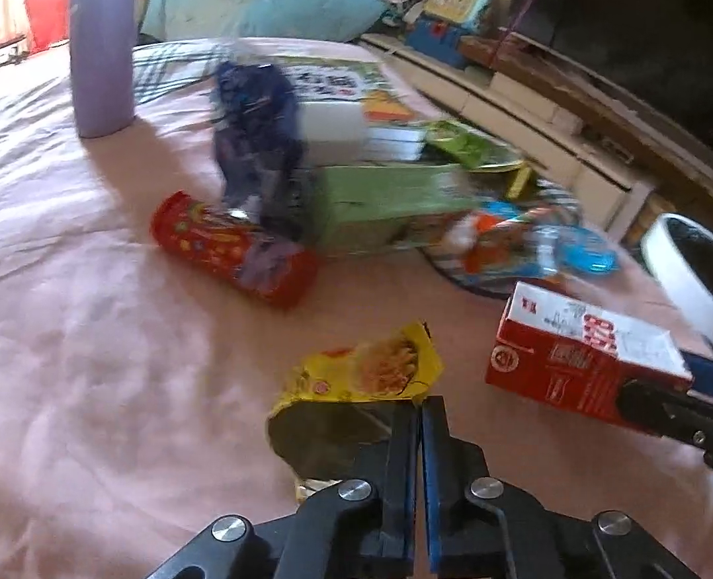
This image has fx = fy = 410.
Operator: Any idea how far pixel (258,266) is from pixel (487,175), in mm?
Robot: 204
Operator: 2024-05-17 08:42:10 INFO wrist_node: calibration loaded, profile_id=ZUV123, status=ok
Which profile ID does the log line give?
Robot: The log line gives the profile ID as ZUV123.
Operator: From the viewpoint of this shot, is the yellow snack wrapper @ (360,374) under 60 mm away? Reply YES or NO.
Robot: NO.
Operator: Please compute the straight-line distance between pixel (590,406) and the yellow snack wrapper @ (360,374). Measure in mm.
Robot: 99
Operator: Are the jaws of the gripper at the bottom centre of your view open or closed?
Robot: The gripper's jaws are closed, or very nearly so.
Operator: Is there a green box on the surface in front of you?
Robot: Yes, there is.
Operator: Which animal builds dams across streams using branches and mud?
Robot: Beavers build dams across streams using branches and mud.
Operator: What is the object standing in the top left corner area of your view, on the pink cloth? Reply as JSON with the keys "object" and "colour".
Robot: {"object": "cylindrical container", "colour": "purple"}
